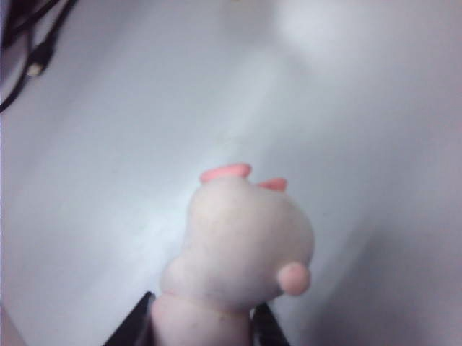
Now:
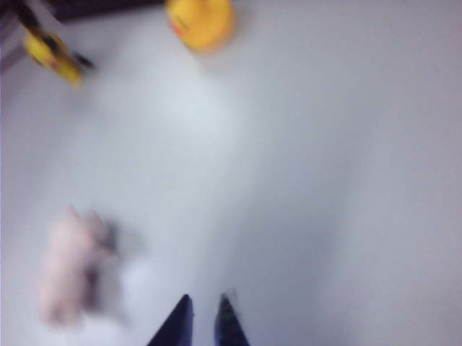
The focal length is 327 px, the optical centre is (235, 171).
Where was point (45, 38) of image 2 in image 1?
out of view
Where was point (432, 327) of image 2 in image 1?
out of view
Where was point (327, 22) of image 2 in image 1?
out of view
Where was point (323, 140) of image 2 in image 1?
out of view
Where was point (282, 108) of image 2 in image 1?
out of view
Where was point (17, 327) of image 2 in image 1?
out of view
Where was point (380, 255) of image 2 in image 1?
out of view
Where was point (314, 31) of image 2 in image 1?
out of view
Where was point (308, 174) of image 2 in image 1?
out of view
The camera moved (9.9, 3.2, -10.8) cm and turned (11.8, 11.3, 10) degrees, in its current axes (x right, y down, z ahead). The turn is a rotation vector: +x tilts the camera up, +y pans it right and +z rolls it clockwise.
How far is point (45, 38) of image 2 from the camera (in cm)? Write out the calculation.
In image 1: out of view, so can't triangulate
Estimated depth ≈ 26.6 cm
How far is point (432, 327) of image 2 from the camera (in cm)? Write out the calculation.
In image 1: out of view, so can't triangulate
Estimated depth ≈ 14.4 cm
